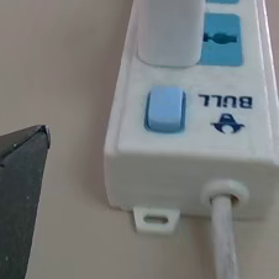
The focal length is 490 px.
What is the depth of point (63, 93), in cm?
21.8
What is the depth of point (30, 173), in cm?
9.0
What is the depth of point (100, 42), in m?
0.241
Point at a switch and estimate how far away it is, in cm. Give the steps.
Position in the image: (163, 110)
Endpoints: (146, 108), (184, 111)
Apparent size = sqrt((184 - 146)**2 + (111 - 108)**2) = 38 px
Actual size ~ 1.2 cm
Depth = focal length * actual size / apparent size = 490 * 1.2 / 38 = 15.5 cm
